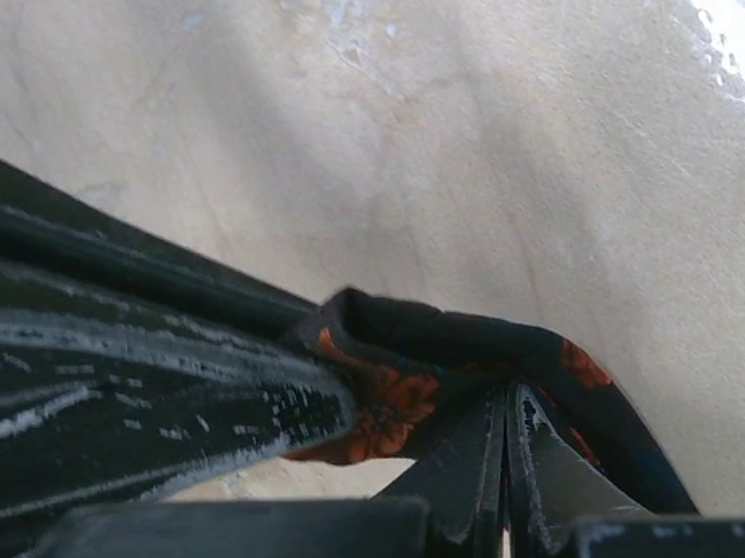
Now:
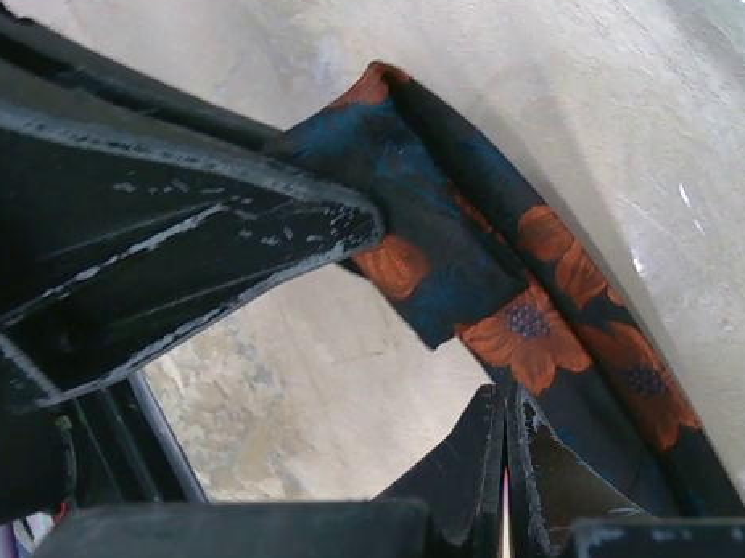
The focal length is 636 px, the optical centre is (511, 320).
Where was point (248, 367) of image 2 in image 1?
hidden
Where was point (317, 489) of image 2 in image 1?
hidden
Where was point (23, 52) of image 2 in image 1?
moved
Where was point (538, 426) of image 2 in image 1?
on the gripper
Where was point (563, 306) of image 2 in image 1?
moved
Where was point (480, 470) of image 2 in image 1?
on the gripper
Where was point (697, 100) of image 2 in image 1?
out of view
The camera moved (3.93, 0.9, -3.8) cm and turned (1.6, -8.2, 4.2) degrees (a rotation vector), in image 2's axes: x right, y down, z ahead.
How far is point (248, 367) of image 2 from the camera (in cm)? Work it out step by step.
Same point in image 1: hidden, so can't triangulate
Depth: about 26.7 cm
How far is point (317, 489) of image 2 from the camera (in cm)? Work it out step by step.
Same point in image 1: hidden, so can't triangulate
Depth: about 25.6 cm
